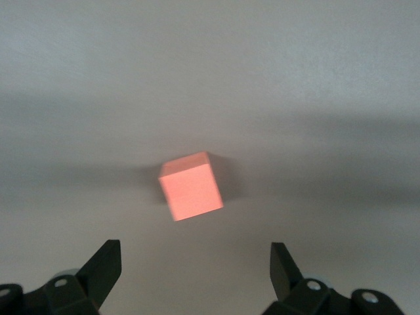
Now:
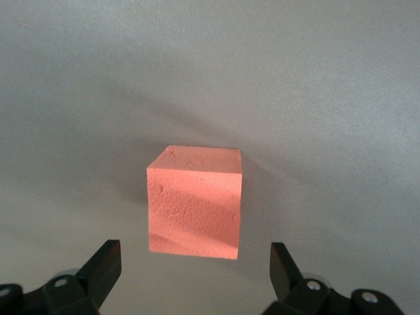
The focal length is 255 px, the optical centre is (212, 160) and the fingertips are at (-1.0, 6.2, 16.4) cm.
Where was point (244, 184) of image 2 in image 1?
[214, 170]
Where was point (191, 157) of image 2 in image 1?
[179, 164]
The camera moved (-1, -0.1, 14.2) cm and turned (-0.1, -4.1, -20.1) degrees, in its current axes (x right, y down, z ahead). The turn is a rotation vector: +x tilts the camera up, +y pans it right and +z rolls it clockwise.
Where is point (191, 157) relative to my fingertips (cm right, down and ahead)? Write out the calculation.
Match in image 1: (179, 164)
Lens distortion: small
Without the rotation = (179, 164) rotated by (0.1, 4.1, 20.1) degrees = (198, 155)
Shift in x = 198 - 191 = 7 px, too small to triangulate
Estimated depth ~ 17.8 cm
Right of the camera = (x - centre x) * depth / focal length = (191 - 212) * 17.8 / 255 = -1.5 cm
Down from the camera = (y - centre y) * depth / focal length = (157 - 160) * 17.8 / 255 = -0.2 cm
From the fingertips = (right, down, depth) - fingertips = (-1.5, -0.2, 17.8) - (-1.0, 6.2, 16.4) = (-0.5, -6.4, 1.4) cm
Would the fingertips close on that exact spot? no
